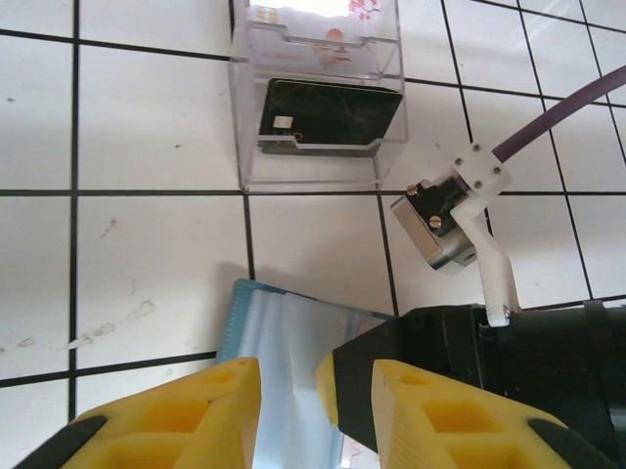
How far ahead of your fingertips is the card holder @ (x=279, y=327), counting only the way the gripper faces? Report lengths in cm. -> 12.0
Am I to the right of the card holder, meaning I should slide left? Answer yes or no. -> Yes.
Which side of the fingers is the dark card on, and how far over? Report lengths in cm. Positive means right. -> +0.9
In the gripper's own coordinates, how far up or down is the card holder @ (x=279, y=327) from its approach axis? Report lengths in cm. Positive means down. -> +8.4
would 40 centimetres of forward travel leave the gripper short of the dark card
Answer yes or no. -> No.
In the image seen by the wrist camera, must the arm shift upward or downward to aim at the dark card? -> up
